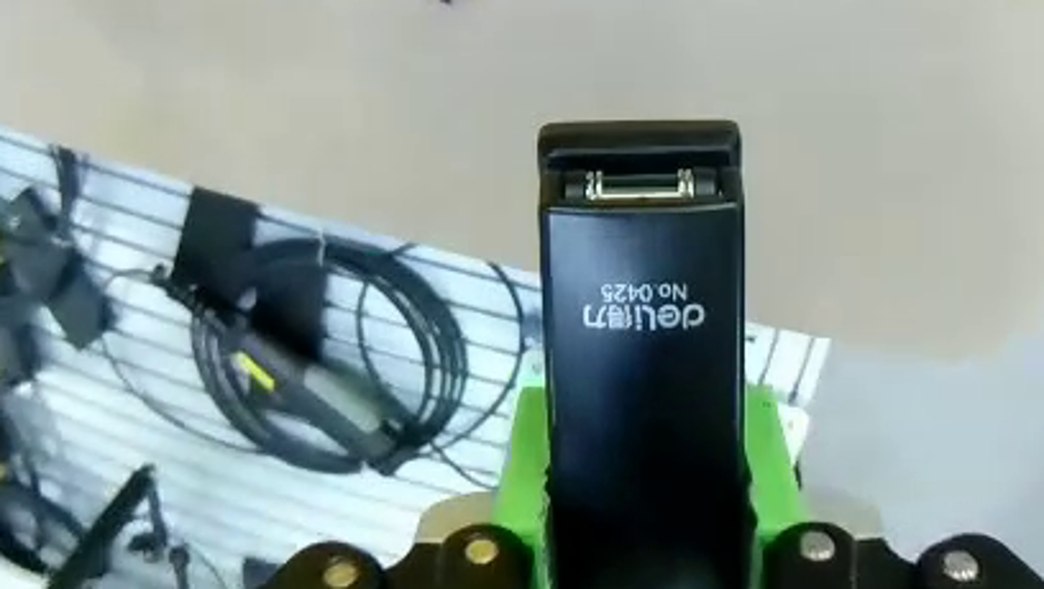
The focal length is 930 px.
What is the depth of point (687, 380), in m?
0.113
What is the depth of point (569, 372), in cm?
11.3
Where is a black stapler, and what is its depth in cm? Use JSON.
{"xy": [643, 313], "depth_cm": 11.3}
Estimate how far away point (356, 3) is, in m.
0.534
